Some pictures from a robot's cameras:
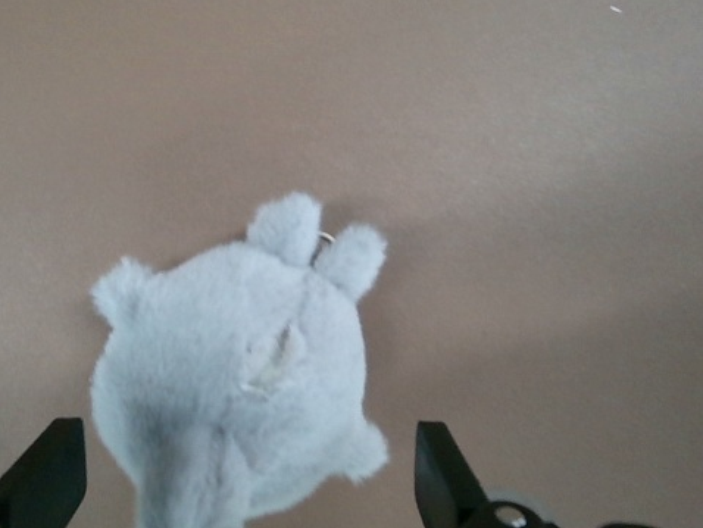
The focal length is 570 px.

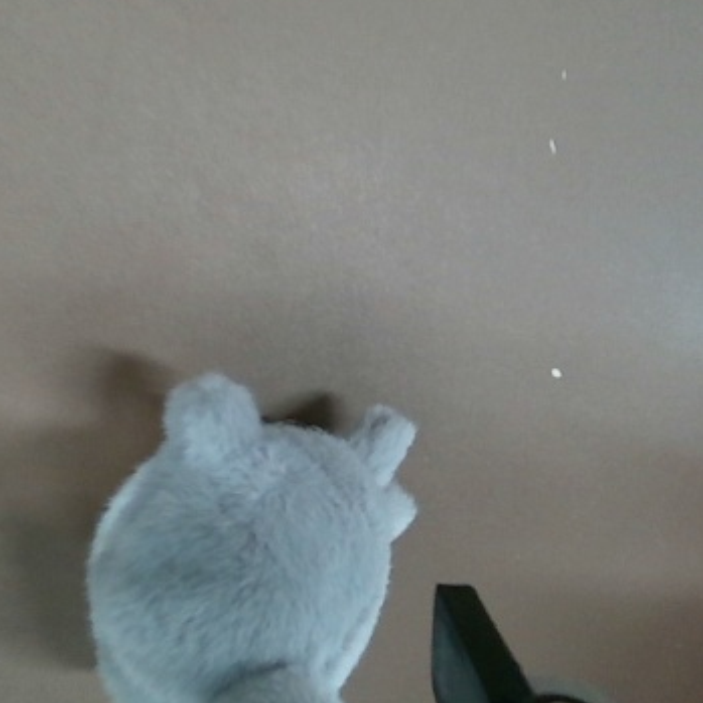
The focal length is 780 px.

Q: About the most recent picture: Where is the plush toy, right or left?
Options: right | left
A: left
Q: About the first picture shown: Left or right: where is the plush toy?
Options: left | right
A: left
